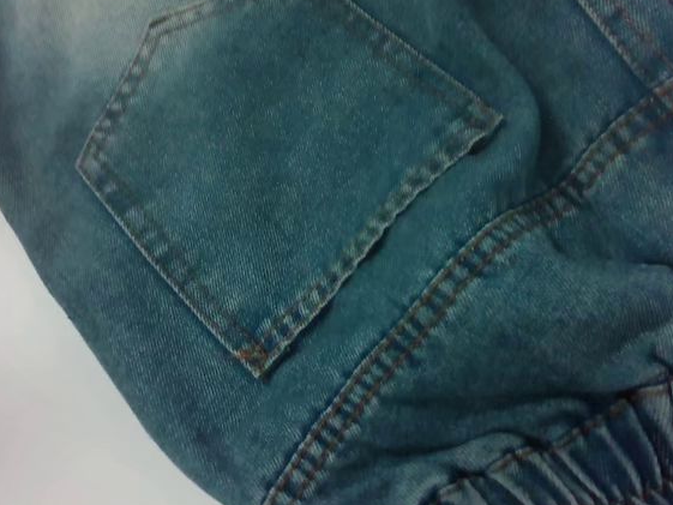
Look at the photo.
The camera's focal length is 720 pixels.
Query: How far is the spot at pixel (x=497, y=288) from where the picture was taken, in millimetres?
Result: 223
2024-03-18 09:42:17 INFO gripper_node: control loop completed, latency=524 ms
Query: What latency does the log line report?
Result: 524 ms
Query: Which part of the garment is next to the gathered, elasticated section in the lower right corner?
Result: A curved seam with double rows of stitching runs across the fabric next to the gathered section.
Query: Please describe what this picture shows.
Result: The picture shows a close view of a blue denim garment with a stitched patch pocket, a curved double-stitched seam and a gathered elasticated section, set against a pale background.
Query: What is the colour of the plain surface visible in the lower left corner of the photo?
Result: White or pale grey
Query: Tell me how far into the scene the back pocket @ (x=281, y=166) sits, measured from the camera. In millimetres, please.
Result: 263
